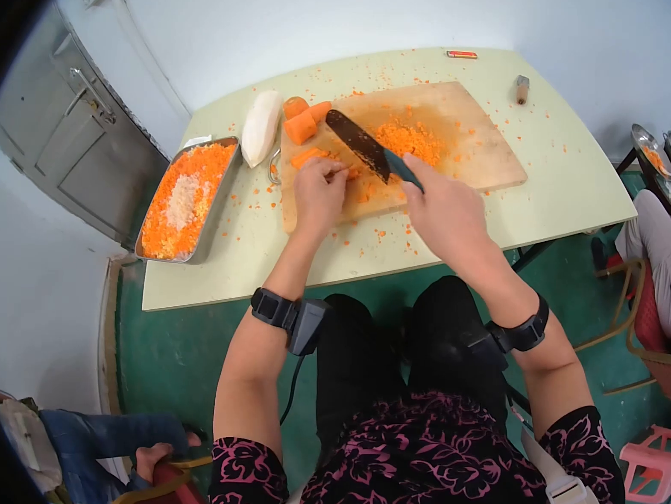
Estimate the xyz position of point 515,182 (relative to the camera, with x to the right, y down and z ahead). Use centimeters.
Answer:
(26.9, -10.8, 32.0)

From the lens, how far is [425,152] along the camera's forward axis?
0.36 m

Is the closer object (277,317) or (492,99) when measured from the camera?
(277,317)

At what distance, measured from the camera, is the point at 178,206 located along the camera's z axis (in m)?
0.38

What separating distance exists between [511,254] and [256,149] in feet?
3.61

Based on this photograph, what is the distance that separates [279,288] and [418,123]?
0.34 meters

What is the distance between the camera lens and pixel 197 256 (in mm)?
371

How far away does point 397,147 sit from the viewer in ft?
1.21

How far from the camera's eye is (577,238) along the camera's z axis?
0.90 meters

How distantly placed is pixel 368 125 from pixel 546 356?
1.403 ft

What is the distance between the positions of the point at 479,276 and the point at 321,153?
0.981 feet

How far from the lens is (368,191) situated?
357 mm

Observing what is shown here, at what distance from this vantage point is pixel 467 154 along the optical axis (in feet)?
1.14

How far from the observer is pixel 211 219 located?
1.280ft

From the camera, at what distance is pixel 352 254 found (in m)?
0.35

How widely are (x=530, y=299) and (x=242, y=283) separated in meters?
0.37

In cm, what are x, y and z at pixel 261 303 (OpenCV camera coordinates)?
(-8.7, 5.9, 29.3)

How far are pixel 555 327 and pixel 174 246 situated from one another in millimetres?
541

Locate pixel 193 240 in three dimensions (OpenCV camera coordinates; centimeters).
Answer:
(-22.5, -1.7, 37.0)

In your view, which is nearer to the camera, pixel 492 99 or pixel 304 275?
pixel 304 275
